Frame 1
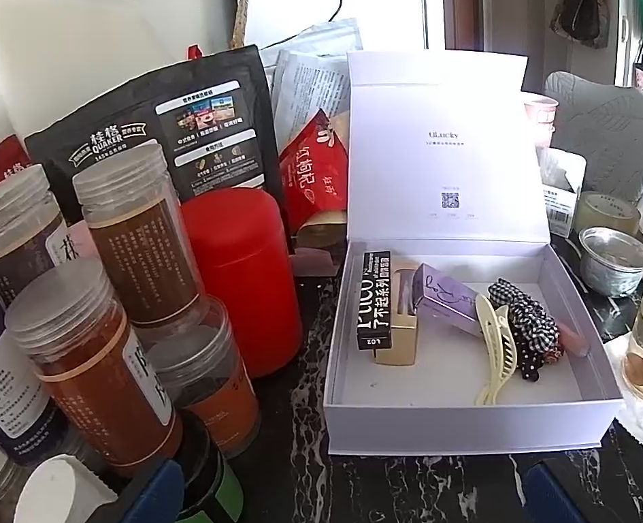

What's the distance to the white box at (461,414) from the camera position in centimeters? 25.3 centimeters
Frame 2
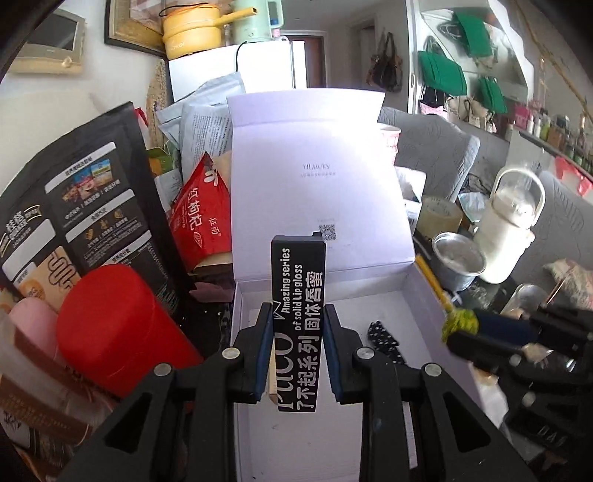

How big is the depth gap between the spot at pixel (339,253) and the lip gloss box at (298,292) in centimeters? 15.2 centimeters
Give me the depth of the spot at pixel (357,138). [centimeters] 29.2 centimeters
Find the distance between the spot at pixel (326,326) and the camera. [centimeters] 10.2 centimeters
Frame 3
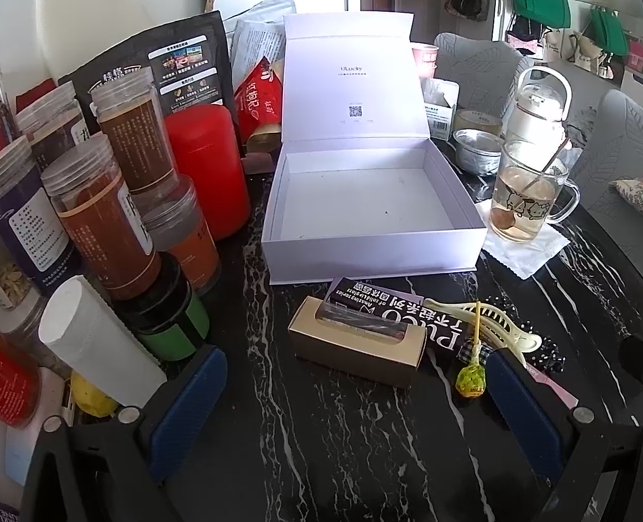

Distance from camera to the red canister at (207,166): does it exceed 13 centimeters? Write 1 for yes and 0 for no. 1
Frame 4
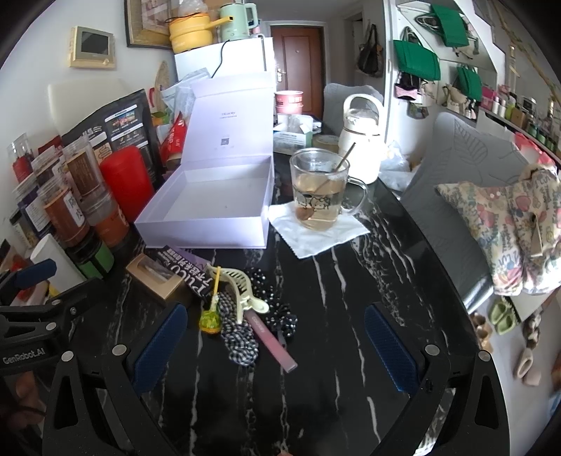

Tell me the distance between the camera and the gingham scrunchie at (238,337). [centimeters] 20.0 centimeters
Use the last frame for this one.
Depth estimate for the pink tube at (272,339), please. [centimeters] 21.2 centimeters
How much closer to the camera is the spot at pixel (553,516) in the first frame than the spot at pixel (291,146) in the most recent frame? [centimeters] 48.5 centimeters
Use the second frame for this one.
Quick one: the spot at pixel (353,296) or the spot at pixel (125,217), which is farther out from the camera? the spot at pixel (353,296)
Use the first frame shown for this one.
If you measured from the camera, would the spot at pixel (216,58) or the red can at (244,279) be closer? the red can at (244,279)
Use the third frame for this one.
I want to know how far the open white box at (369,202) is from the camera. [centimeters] 40.9 centimeters
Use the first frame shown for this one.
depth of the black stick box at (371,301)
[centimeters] 33.8 centimeters
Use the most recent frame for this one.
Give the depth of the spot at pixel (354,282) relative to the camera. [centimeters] 27.1 centimeters
